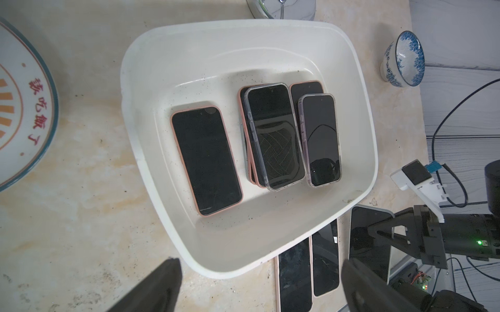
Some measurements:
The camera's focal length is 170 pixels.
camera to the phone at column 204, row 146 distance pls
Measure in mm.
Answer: The phone at column 204, row 146 lies at roughly 257 mm from the camera.
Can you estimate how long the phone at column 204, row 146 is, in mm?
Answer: Taking its longest dimension, the phone at column 204, row 146 measures about 146 mm.
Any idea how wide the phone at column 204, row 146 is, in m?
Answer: From the image, the width of the phone at column 204, row 146 is estimated at 0.071 m.
